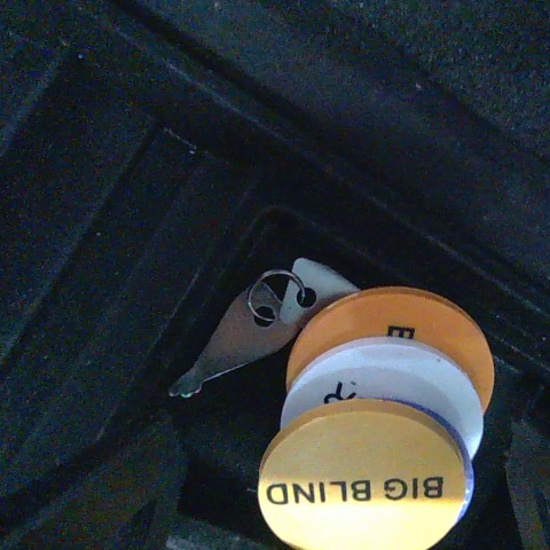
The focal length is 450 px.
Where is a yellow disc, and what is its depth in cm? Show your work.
Position in the image: (364, 472)
Endpoints: (260, 474), (466, 474)
Apparent span = 466 - 260 = 206 px
Actual span: about 4.5 cm
Distance from the camera = focal length * actual span / apparent span = 450 * 4.5 / 206 = 9.8 cm
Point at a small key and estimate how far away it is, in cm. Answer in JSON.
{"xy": [240, 343], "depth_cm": 11.1}
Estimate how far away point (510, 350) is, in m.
0.115
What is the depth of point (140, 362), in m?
0.100
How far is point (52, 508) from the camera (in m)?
0.056
